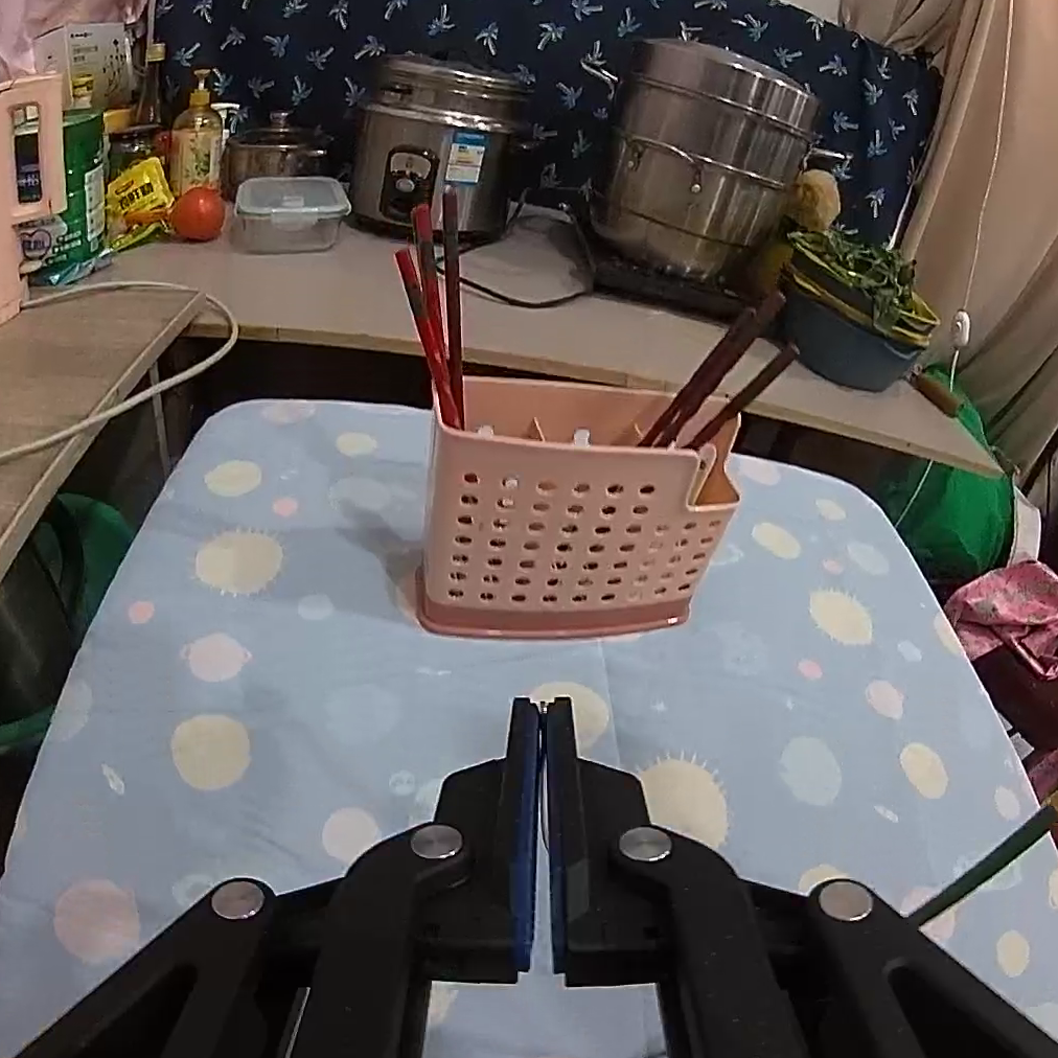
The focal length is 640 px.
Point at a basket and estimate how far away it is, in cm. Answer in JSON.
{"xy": [554, 527], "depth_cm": 35.2}
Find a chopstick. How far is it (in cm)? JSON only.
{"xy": [776, 367], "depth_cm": 30.5}
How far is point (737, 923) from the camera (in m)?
0.061
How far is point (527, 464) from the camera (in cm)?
32.0
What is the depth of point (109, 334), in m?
0.460
